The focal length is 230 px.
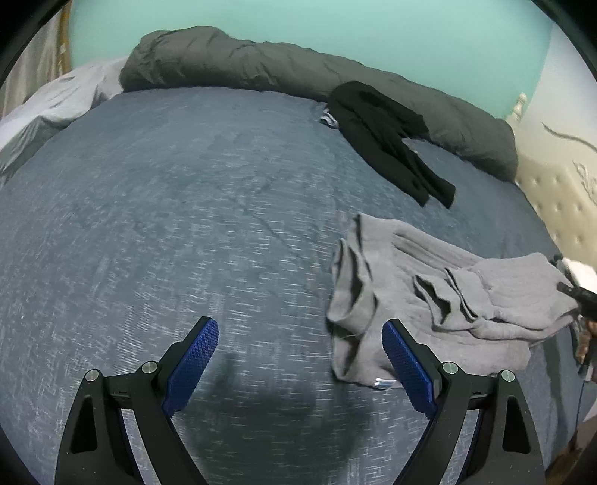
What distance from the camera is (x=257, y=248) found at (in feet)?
0.797

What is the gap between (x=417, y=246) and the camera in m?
0.257

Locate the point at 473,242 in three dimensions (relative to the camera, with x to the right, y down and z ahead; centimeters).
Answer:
(36.3, -2.2, 38.0)

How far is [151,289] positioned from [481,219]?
2.278 feet

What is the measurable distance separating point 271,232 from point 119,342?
0.201 metres

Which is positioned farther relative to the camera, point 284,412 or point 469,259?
point 469,259

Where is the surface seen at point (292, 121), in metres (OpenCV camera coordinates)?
(-0.017, -0.325, 0.499)

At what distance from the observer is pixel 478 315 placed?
199mm

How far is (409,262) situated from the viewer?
0.254 m

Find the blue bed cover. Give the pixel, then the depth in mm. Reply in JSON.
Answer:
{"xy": [149, 209], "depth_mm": 240}

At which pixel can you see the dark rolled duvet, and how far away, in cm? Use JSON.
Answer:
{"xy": [238, 63], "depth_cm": 53.5}

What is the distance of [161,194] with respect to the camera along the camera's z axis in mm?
260

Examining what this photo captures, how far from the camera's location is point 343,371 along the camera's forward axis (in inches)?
6.96

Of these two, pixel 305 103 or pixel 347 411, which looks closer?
pixel 347 411

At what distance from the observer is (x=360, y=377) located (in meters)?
0.172

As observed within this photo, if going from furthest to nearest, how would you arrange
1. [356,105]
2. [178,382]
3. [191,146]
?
[356,105]
[191,146]
[178,382]

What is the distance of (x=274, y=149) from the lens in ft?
1.274

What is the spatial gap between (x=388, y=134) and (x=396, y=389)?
0.546m

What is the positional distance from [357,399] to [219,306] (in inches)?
6.04
